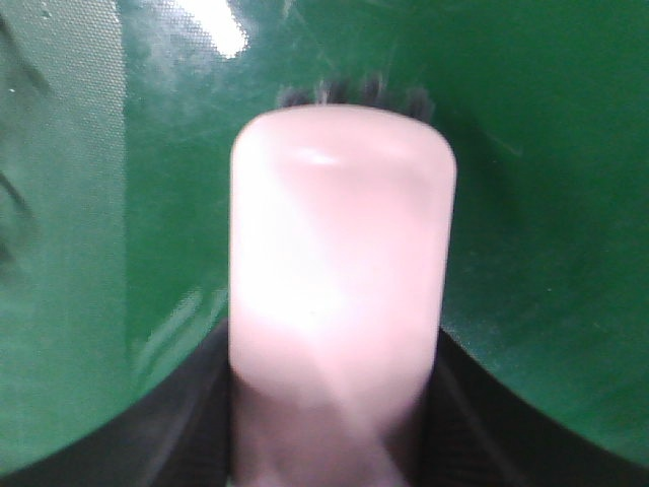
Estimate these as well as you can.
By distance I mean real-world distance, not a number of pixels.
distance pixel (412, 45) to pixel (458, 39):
0.6in
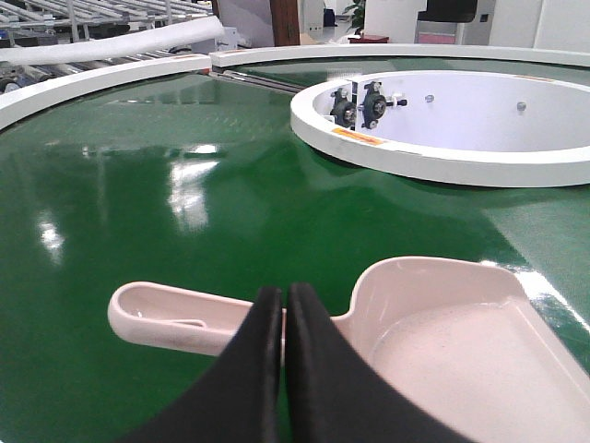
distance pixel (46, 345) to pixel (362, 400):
12.6in
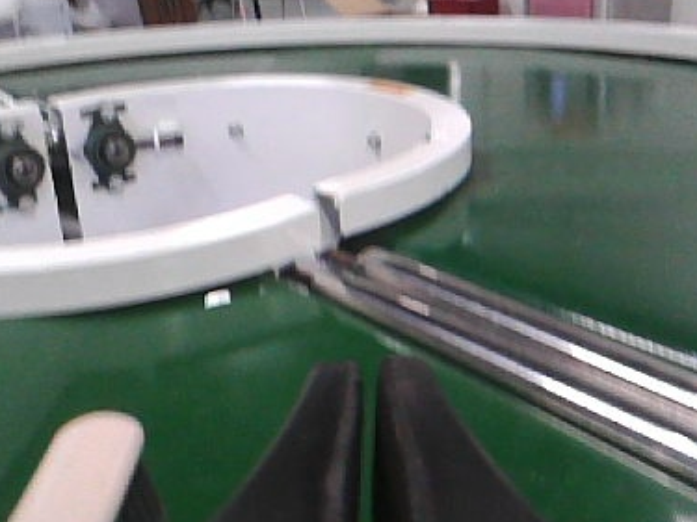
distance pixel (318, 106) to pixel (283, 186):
4.4in
